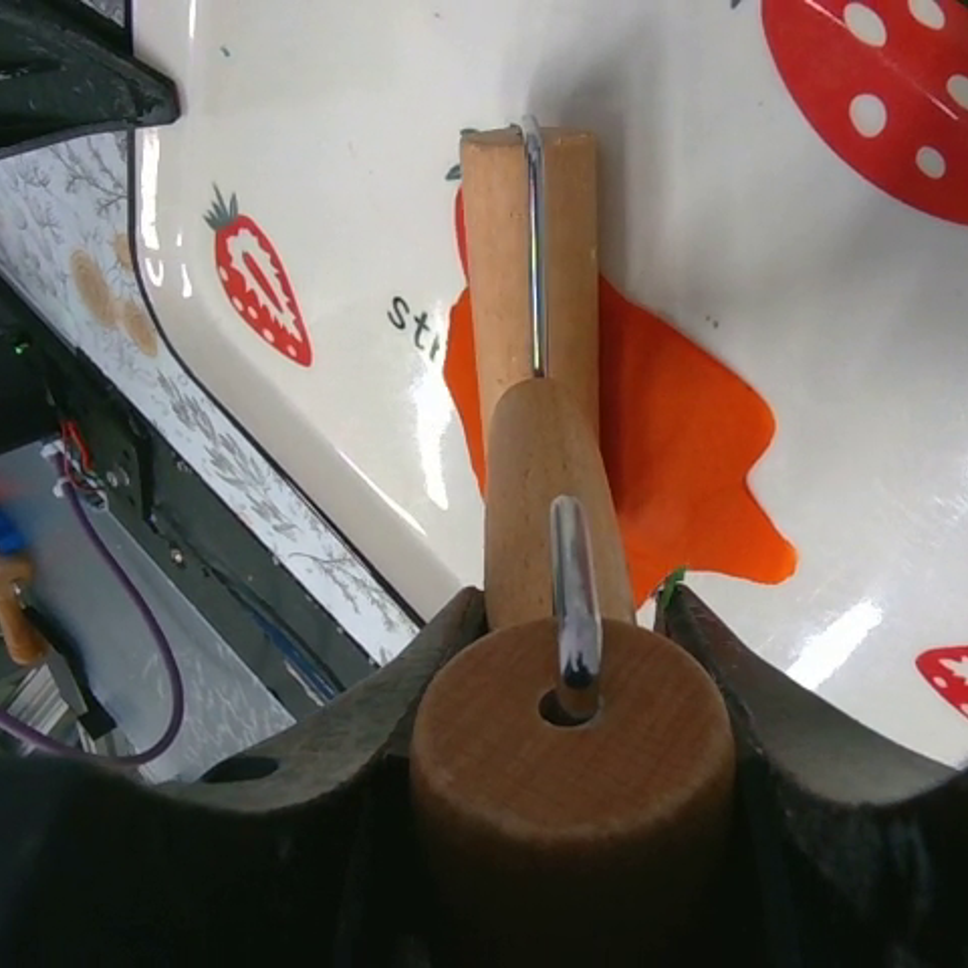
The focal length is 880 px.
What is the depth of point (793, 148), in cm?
17.4
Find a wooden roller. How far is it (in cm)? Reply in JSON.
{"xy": [3, 573], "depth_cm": 74.9}
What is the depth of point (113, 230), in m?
0.386
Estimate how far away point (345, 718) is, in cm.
8.7
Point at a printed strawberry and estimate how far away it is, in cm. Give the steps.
Position in the image: (247, 261)
Endpoints: (217, 186), (285, 356)
Span in the image = √((285 - 217)² + (356 - 186)²) = 183 px
True span ≈ 6.4 cm
Distance from the camera = focal length × true span / span in the image = 880 × 6.4 / 183 = 30.8 cm
